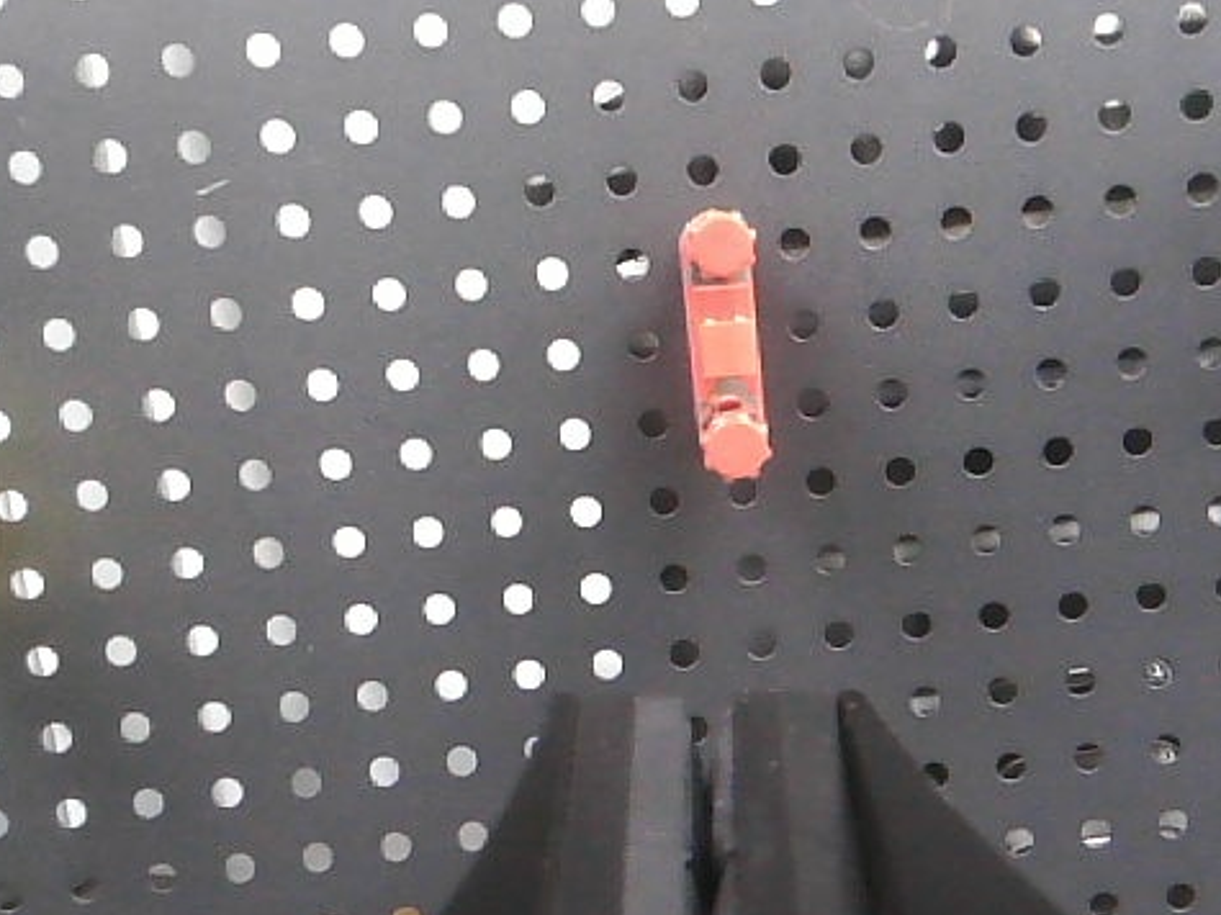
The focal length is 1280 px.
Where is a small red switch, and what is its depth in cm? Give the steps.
Location: (726, 379)
Edge pixels: (714, 208), (735, 478)
Size in pixels = sqrt((735 - 714)^2 + (478 - 208)^2) = 271 px
Actual size: about 4.9 cm
Distance = focal length * actual size / size in pixels = 1280 * 4.9 / 271 = 23.1 cm
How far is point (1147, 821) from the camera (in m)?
0.272
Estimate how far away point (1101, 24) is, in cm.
25.4
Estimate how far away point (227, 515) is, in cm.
26.1
